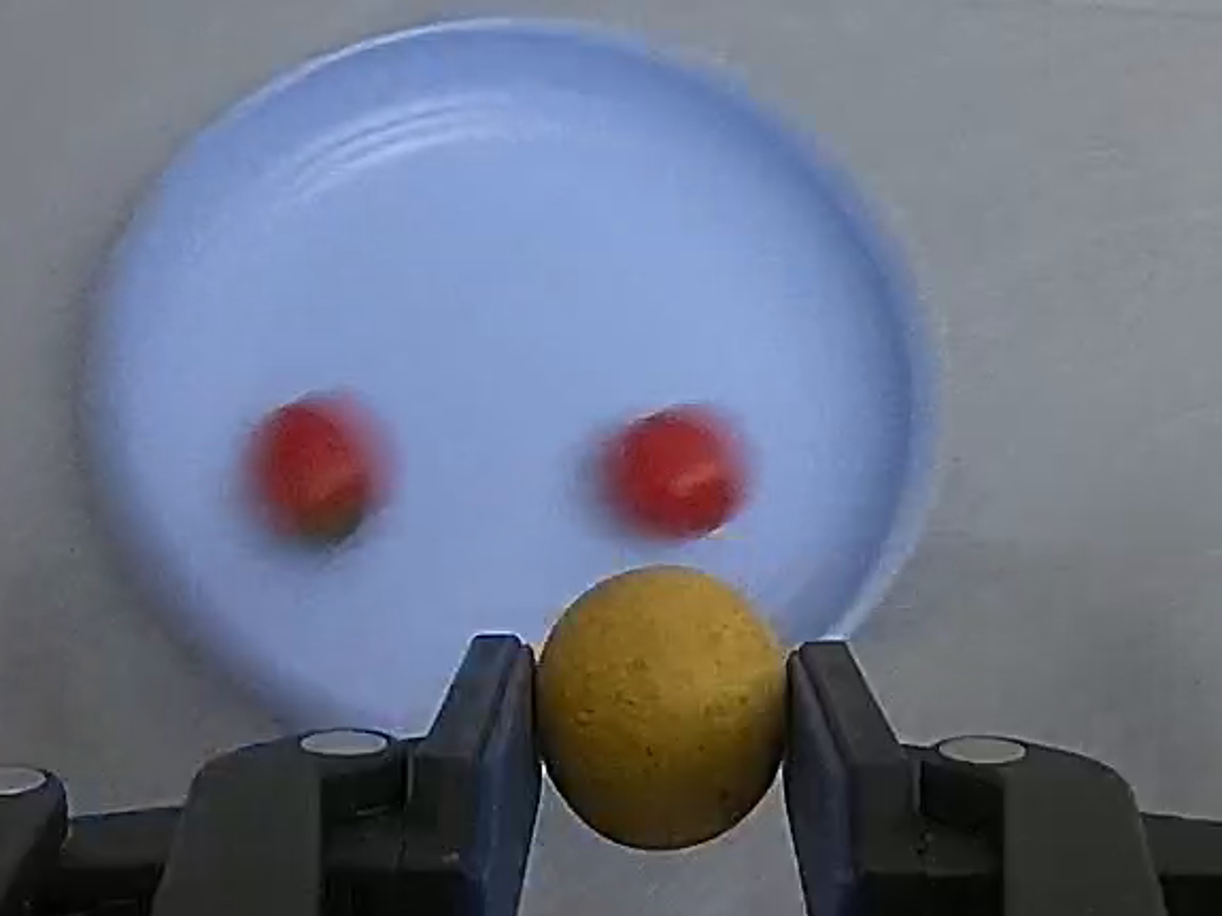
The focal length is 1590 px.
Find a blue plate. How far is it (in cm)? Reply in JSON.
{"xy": [519, 241], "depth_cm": 39.4}
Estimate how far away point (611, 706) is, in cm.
12.9
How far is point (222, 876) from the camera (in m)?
0.083
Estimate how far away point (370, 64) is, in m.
0.397
